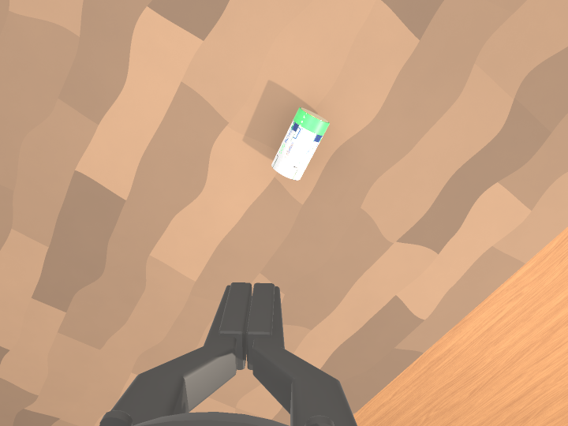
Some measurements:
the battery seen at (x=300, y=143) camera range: 25.3cm
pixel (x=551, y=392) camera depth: 140.6cm
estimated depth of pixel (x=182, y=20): 24.0cm
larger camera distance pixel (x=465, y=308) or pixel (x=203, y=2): pixel (x=465, y=308)
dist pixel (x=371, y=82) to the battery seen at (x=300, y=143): 7.3cm
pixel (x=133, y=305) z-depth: 34.9cm
